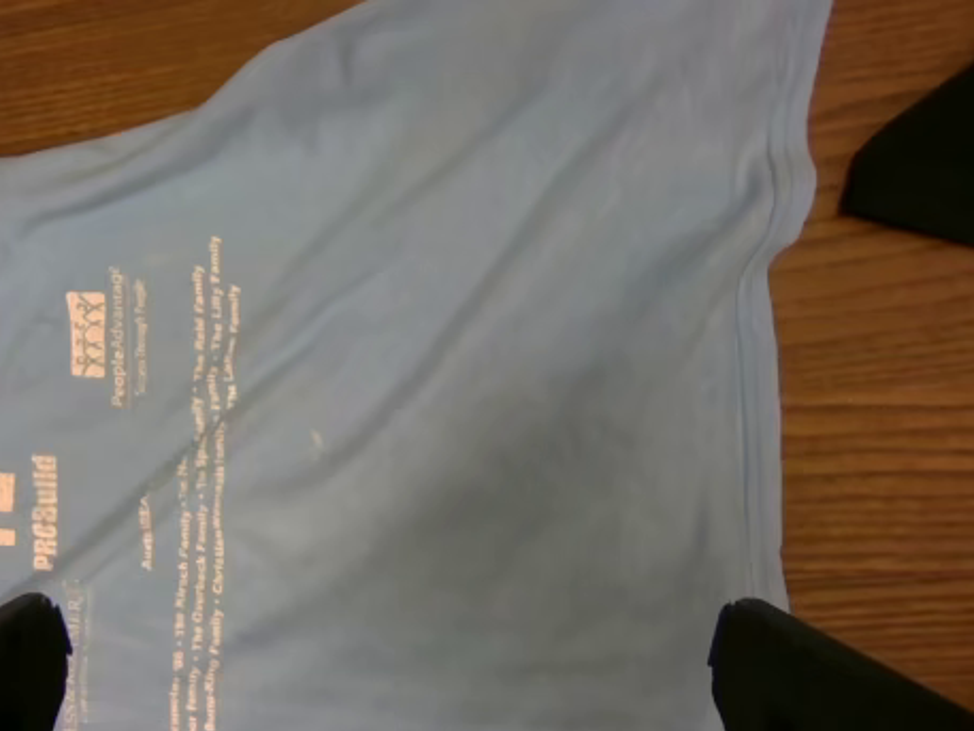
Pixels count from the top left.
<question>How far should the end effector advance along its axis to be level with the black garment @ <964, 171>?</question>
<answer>20.0cm</answer>
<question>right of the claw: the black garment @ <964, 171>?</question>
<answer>Yep</answer>
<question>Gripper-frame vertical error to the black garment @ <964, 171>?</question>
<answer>Up 3.6cm</answer>
